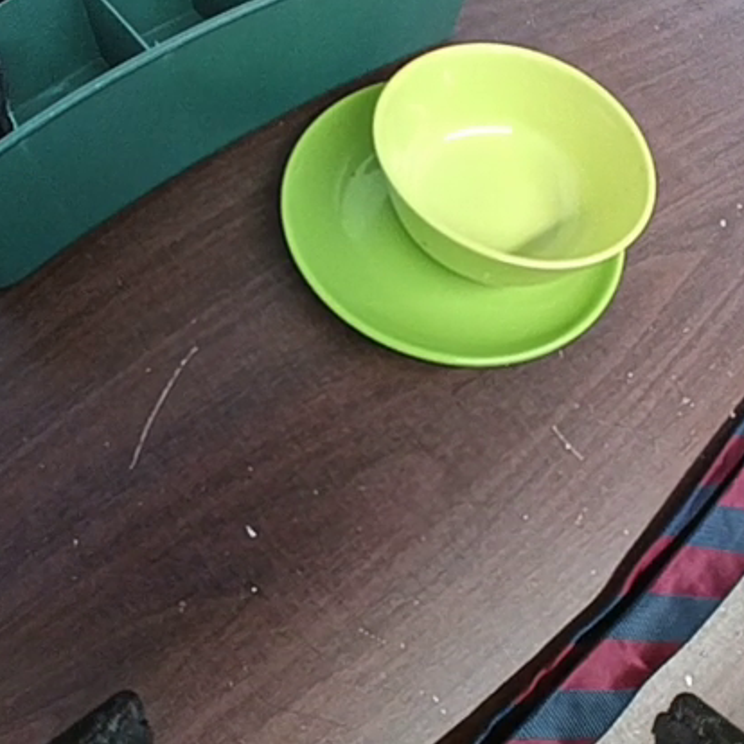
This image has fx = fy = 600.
**Question:** Of the lime-green plate at (353, 252) and the lime-green bowl at (516, 164), which would the gripper's fingertips have to travel farther to reach?
**Answer:** lime-green bowl

**Question:** Measured against the lime-green plate at (353, 252), does the dark green divided tray at (137, 72) sit left or right in the frame?
**Answer:** left

**Question:** Which way does the lime-green plate at (353, 252) have to go in the picture to reach the dark green divided tray at (137, 72)? Up or down?
**Answer:** up

